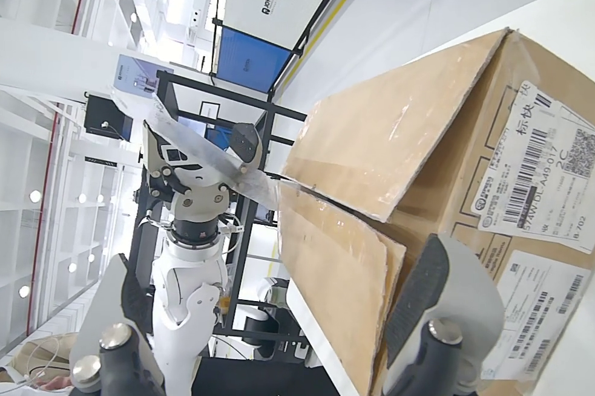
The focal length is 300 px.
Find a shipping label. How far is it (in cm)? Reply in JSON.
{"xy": [554, 154], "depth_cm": 16.7}
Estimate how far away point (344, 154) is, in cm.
26.2
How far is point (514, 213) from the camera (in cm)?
17.3
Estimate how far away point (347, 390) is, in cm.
48.1
